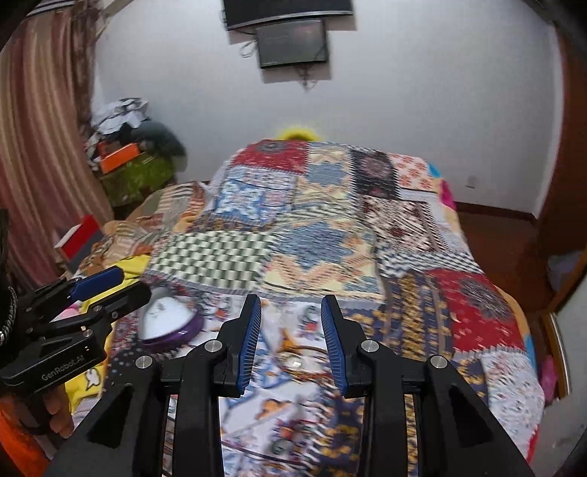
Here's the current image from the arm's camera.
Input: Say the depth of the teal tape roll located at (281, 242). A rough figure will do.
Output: not in frame
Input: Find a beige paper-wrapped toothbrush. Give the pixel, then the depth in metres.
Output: not in frame
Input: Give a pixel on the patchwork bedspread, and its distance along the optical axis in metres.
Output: (314, 241), 0.38 m
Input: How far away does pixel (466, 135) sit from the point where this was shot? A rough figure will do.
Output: 1.11 m
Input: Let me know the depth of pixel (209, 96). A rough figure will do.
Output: 1.27 m
